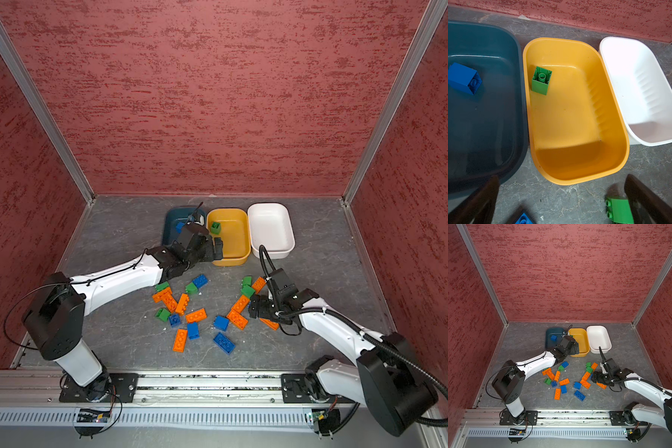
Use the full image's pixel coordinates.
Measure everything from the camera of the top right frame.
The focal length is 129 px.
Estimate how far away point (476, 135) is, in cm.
21.5
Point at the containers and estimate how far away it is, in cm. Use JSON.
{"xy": [568, 124], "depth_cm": 26.7}
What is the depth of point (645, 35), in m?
0.498
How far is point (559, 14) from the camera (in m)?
0.383
